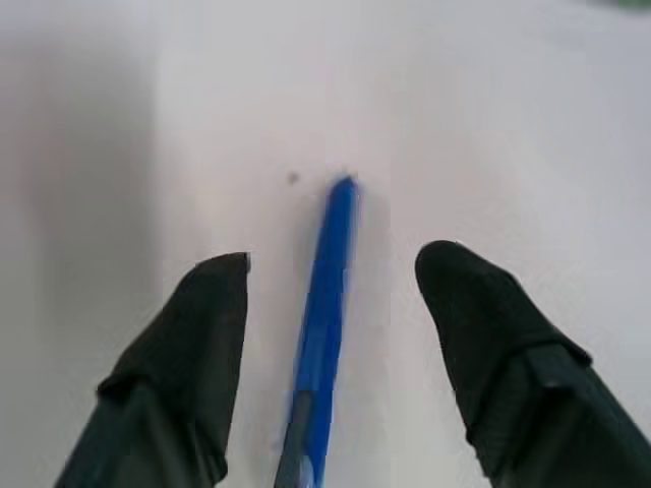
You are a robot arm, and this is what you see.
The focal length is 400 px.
point (x=327, y=210) depth estimate: 7.0 inches
depth of point (x=440, y=293): 3.4 inches
estimated 3D distance, point (x=462, y=405) to point (x=513, y=456): 0.5 inches
